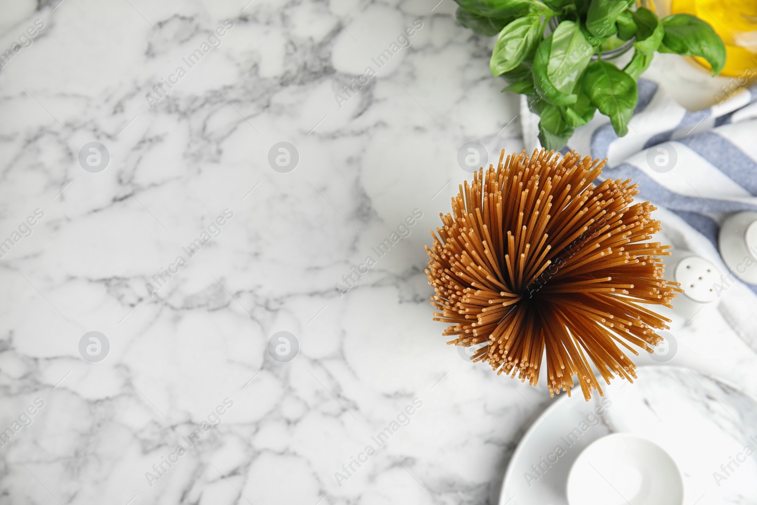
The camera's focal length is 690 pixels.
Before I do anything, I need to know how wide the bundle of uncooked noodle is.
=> Roughly 12.5cm.
